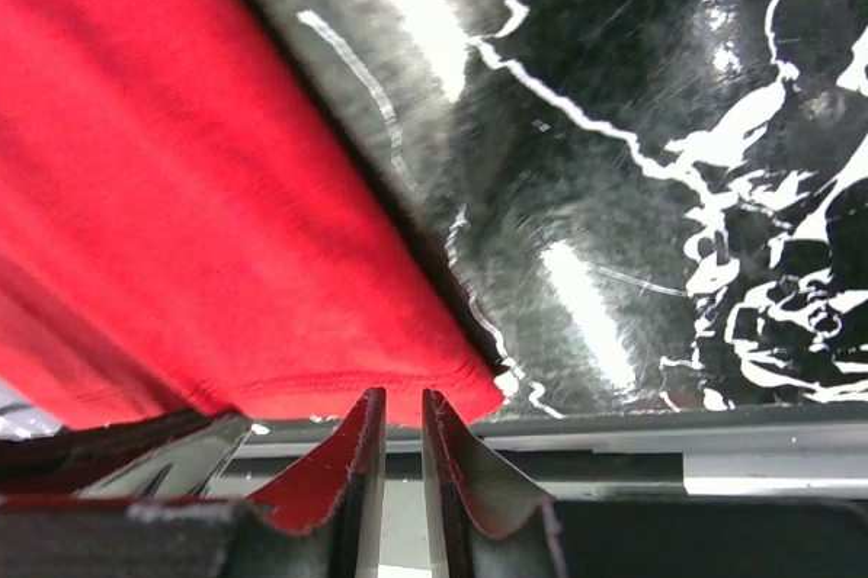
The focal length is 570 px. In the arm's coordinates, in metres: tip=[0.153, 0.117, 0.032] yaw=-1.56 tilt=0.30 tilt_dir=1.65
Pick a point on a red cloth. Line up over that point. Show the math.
Red cloth: pixel (165, 240)
Spot straight below the gripper: (416, 359)
Offset right in the image ≈ -0.074 m
Offset up in the image ≈ 0.022 m
Image right, in the arm's axes = (cos(yaw), sin(yaw)) = (cos(-1.56), sin(-1.56)) = (0.011, -1.000)
Image up, in the arm's axes = (-sin(yaw), cos(yaw)) = (1.000, 0.011)
Move = offset right * image right + offset up * image up = -0.074 * (0.011, -1.000) + 0.022 * (1.000, 0.011) = (0.021, 0.074) m
New position = tip + move = (0.153, 0.117) + (0.021, 0.074) = (0.174, 0.191) m
Length of the move = sqrt(0.021^2 + 0.074^2) = 0.077 m
Lined up before moving (within 0.02 m)? 0.077 >= 0.02, so no
